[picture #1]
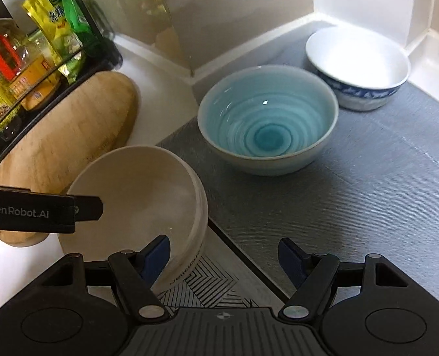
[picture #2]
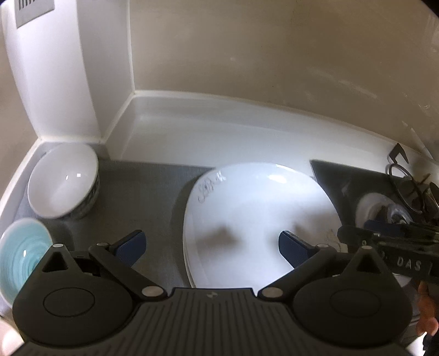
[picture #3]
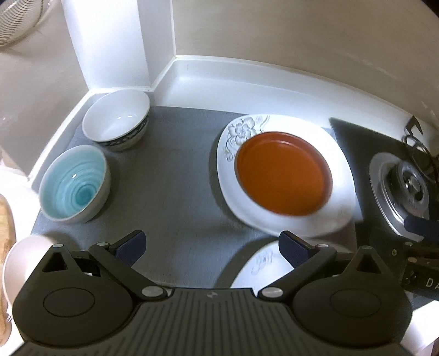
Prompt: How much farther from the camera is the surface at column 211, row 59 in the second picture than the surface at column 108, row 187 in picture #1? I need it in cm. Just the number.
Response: 13.2

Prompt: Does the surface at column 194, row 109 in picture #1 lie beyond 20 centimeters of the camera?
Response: Yes

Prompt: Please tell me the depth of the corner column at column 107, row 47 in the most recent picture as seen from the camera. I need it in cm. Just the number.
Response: 25.1

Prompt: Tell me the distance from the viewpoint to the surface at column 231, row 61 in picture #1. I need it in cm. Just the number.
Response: 24.7

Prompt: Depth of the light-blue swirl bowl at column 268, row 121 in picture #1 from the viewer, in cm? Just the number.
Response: 24.3

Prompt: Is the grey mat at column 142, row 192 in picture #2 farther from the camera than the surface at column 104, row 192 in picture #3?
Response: Yes

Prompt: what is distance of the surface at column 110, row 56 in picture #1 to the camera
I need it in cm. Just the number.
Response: 40.9

